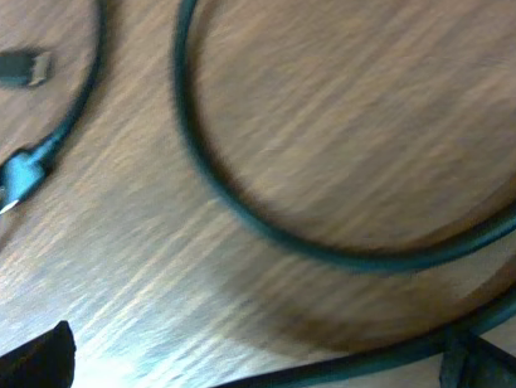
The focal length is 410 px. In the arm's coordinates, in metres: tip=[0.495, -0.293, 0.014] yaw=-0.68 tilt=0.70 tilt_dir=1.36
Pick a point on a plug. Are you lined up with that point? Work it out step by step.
Plug: at (20, 66)
Spot straight below the gripper: (292, 337)
Error right in the picture: about -0.120 m
Error up in the picture: about 0.106 m
Picture right, in the arm's axes = (cos(yaw), sin(yaw)) = (cos(-0.68), sin(-0.68)) = (0.778, -0.629)
Picture up, in the arm's axes = (-sin(yaw), cos(yaw)) = (0.629, 0.778)
Move = error right * picture right + error up * picture up = -0.120 * (0.778, -0.629) + 0.106 * (0.629, 0.778) = (-0.027, 0.158) m
Target = tip + move = (0.495, -0.293) + (-0.027, 0.158) = (0.468, -0.135) m
Length of the move = sqrt((-0.027)^2 + 0.158^2) = 0.160 m
Lined up (within 0.02 m)? 0.160 >= 0.02, so no
